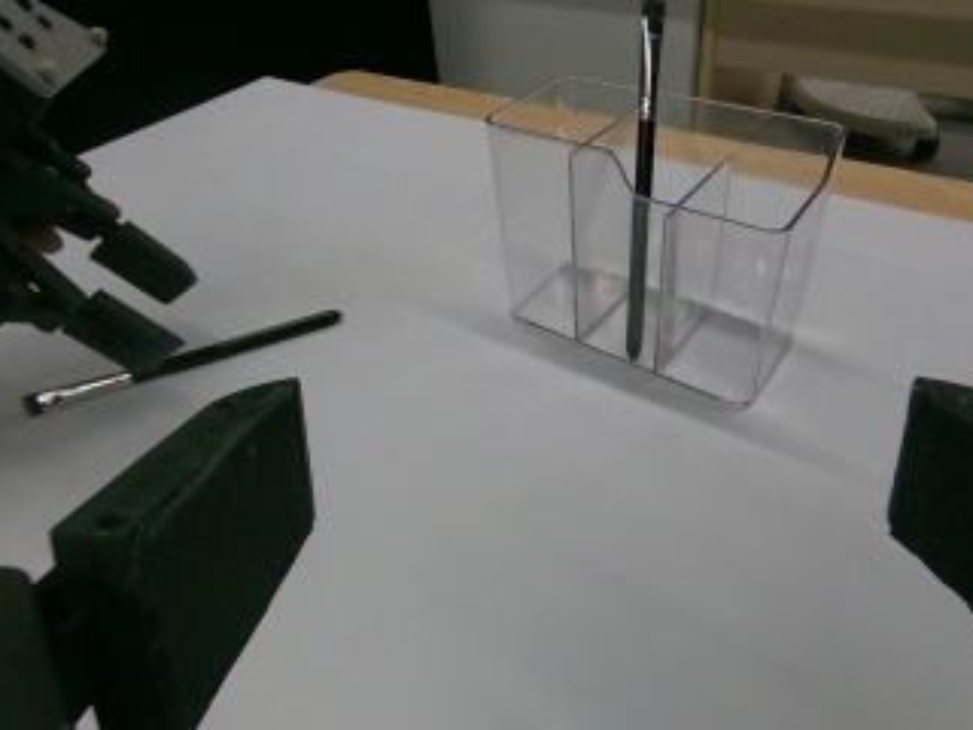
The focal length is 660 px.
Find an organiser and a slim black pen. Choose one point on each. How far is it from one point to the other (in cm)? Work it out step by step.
Organiser: pixel (743, 159), depth ~ 27.2 cm
Slim black pen: pixel (646, 68), depth ~ 27.2 cm
Offset across the image ~ 5.5 cm
Depth offset = 27.2 - 27.2 = 0.0 cm
Distance = sqrt(offset across the image**2 + depth offset**2) = sqrt(5.5**2 + 0.0**2) = 5.5 cm
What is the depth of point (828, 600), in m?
0.211
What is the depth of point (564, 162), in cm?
25.3
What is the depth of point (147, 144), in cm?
53.5
